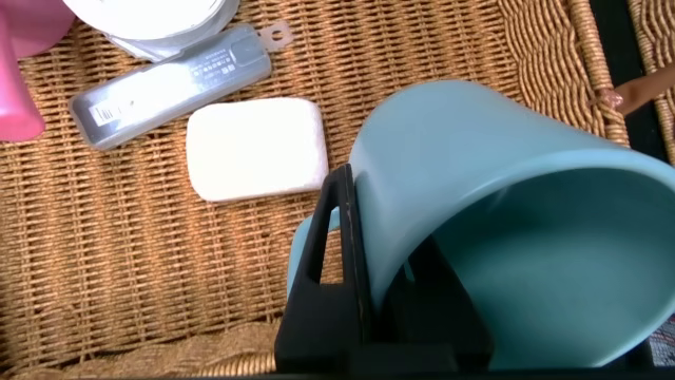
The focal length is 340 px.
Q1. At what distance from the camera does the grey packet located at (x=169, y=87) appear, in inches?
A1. Depth: 8.5 in.

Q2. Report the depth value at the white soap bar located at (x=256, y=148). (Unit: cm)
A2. Estimated at 20.6 cm.

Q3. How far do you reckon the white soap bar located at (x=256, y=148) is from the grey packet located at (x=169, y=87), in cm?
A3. Somewhere around 7.2 cm.

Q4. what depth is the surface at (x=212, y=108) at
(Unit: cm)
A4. Estimated at 20.5 cm.

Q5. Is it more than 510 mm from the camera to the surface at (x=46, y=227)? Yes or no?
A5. No

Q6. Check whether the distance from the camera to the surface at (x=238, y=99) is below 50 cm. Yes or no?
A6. Yes

